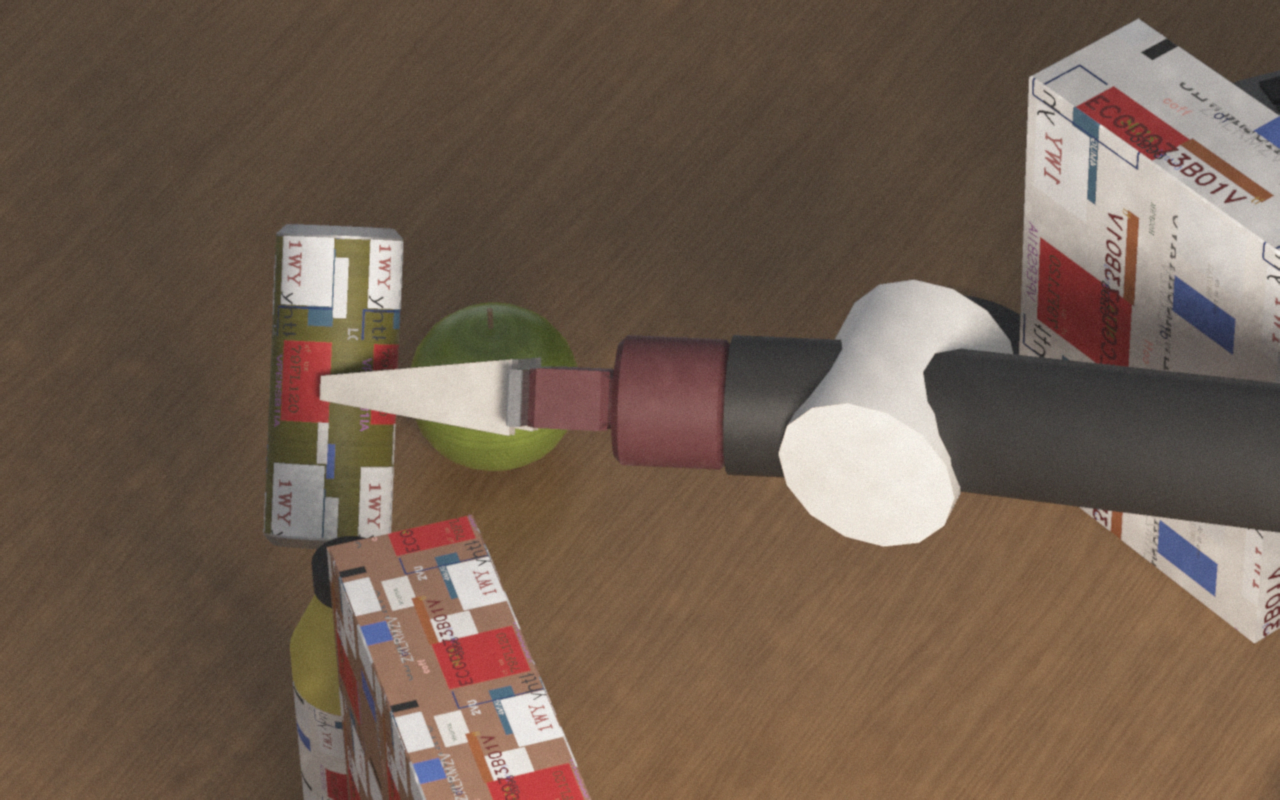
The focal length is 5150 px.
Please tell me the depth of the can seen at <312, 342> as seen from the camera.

2.1 metres.

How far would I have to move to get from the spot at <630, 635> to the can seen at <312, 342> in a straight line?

0.2 metres.

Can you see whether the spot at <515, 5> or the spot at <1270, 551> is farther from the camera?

The spot at <515, 5>.

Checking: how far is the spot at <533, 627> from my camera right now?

2.2 metres.

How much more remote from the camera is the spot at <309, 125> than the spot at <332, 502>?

0.4 metres.

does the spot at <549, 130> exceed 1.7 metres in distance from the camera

Yes.

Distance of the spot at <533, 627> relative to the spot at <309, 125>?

0.4 metres.

